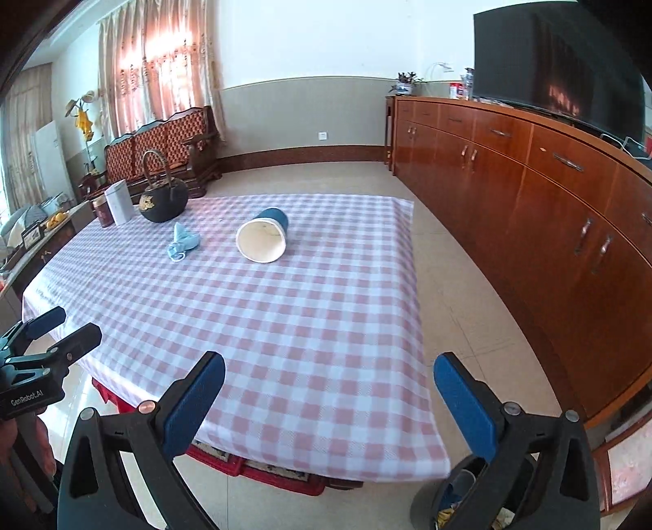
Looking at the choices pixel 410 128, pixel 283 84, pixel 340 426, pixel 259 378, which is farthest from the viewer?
pixel 283 84

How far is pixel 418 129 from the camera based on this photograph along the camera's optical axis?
57.01 inches

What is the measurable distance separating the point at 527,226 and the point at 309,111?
2310 millimetres

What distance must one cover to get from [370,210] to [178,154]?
2.57 meters

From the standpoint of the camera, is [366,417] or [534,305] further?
[534,305]

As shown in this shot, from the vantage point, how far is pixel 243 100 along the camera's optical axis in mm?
1990

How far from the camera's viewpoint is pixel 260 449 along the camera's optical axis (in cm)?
17.7

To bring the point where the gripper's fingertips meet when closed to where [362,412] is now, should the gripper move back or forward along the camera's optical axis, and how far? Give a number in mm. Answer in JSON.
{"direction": "forward", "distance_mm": 64}

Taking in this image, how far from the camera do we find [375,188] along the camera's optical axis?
185.6 cm

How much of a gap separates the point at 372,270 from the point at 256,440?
0.839ft

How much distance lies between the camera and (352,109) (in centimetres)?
214.0

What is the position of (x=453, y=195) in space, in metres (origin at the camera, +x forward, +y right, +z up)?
(1.204, 0.688, 0.472)

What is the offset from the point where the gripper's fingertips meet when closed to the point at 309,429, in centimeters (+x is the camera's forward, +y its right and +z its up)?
(5.4, -1.8, -8.8)

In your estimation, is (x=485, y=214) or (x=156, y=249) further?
(x=485, y=214)

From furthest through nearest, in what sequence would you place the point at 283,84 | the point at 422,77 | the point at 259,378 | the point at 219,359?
1. the point at 283,84
2. the point at 422,77
3. the point at 259,378
4. the point at 219,359

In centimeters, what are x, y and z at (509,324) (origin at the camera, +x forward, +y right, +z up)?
(80.1, 72.1, -17.3)

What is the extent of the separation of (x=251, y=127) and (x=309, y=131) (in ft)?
2.03

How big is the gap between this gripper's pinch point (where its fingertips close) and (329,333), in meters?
0.14

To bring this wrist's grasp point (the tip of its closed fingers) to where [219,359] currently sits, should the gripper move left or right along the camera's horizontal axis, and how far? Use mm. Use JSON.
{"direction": "left", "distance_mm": 51}

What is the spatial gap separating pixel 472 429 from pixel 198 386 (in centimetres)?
10.3

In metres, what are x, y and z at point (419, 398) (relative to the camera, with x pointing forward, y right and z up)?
(0.219, 0.090, -0.117)

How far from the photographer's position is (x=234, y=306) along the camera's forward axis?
0.30m

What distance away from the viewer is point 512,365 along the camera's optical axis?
665mm

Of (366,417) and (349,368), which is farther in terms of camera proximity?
(349,368)

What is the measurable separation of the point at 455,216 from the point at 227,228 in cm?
120.1

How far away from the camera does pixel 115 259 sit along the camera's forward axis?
1.376 feet

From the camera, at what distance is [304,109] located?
2118 mm
